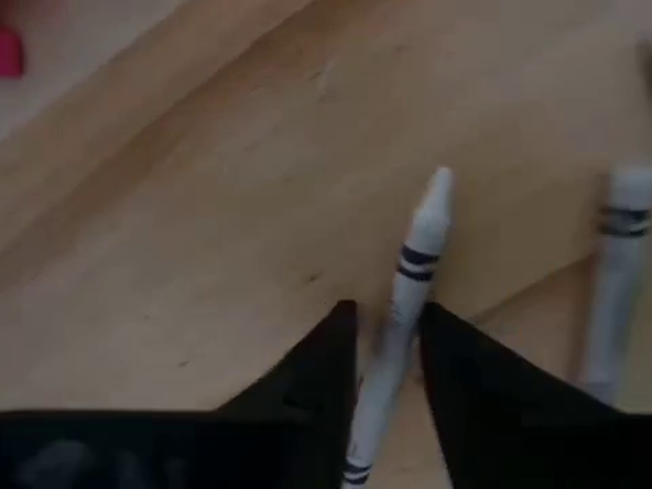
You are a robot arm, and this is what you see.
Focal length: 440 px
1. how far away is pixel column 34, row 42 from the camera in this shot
7.9 cm
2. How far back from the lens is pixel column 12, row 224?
9.0 cm
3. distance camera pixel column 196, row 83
7.8 cm
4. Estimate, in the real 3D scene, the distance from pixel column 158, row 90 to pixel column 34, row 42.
2.3 cm
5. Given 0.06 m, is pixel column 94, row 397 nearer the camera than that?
No
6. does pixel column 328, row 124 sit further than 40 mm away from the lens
Yes
